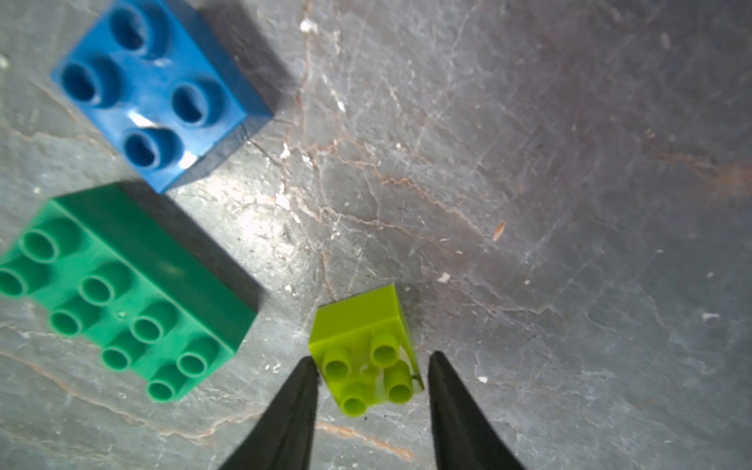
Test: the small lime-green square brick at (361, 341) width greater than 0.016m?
yes
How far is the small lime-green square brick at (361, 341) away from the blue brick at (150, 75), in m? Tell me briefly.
Best guess: 0.087m.
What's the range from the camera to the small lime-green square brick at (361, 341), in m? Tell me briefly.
0.087m or so.
